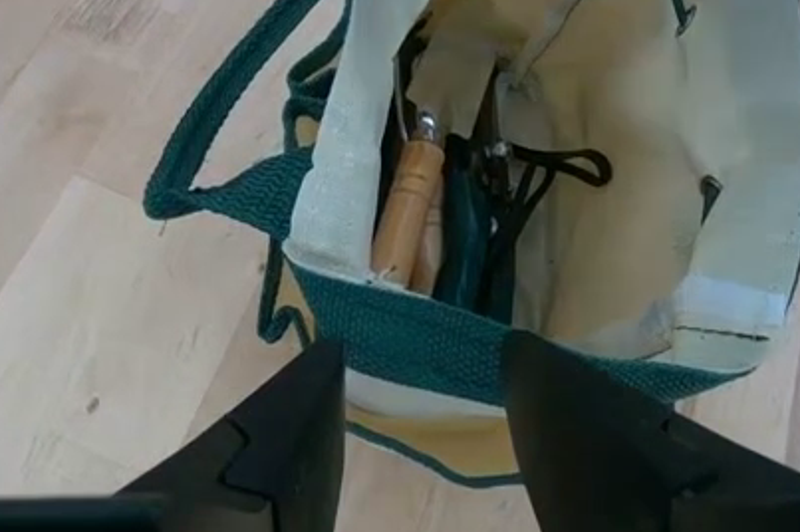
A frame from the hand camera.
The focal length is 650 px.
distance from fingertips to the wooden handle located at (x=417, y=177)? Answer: 14.5cm, roughly.
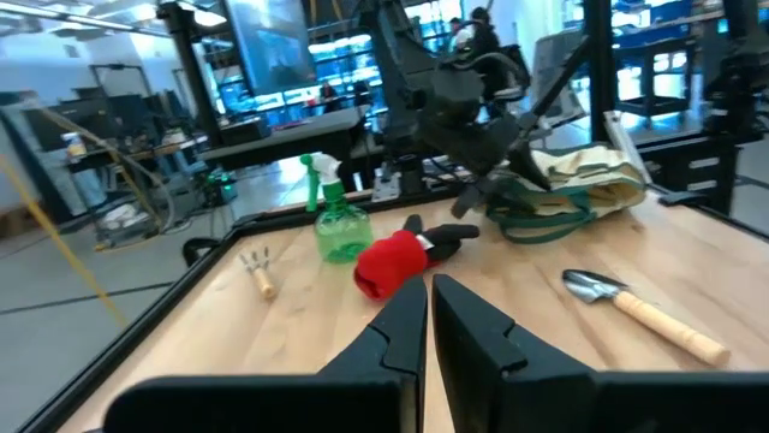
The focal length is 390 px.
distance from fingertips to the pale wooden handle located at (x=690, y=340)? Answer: 28.9cm, roughly.
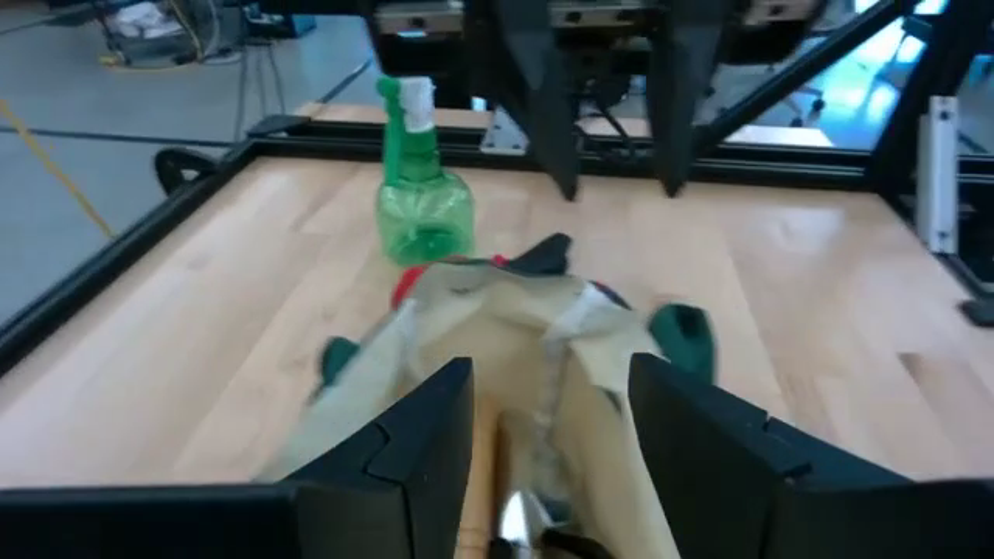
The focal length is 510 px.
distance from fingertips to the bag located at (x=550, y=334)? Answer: 11.0cm, roughly.
